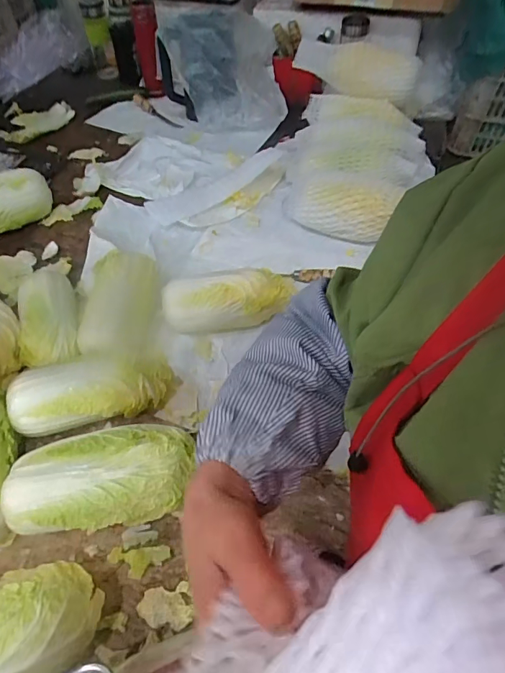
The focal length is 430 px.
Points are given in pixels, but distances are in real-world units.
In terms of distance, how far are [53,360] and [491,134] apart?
3.777 ft

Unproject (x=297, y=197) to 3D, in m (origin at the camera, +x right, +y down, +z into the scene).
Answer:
(0.091, -0.283, 0.881)

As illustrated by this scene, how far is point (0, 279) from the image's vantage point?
76.9 centimetres

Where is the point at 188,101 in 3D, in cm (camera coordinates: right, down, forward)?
(-16.1, -59.4, 109.2)

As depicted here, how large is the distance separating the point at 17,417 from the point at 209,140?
2.697 ft

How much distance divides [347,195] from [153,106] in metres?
0.721

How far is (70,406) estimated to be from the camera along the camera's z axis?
519 mm

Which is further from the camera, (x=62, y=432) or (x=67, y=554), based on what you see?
(x=62, y=432)

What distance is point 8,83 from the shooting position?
1345mm

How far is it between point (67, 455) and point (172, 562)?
0.160 metres

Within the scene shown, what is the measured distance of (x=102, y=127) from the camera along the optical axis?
1.162 metres

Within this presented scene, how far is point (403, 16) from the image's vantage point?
1.056 m

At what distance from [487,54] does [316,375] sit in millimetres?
1094

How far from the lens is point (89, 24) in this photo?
122.3 cm

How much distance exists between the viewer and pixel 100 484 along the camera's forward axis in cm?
44.3

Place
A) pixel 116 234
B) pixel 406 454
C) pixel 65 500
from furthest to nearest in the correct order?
pixel 116 234 → pixel 65 500 → pixel 406 454

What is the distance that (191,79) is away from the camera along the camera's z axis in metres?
1.039

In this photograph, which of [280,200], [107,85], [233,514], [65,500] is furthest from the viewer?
[107,85]

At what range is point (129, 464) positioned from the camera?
45.2 centimetres

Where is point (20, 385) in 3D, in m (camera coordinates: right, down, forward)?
(-0.278, 0.059, 0.519)

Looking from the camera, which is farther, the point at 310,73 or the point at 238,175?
the point at 310,73

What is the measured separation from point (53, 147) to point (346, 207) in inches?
28.63

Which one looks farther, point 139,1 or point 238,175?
point 139,1
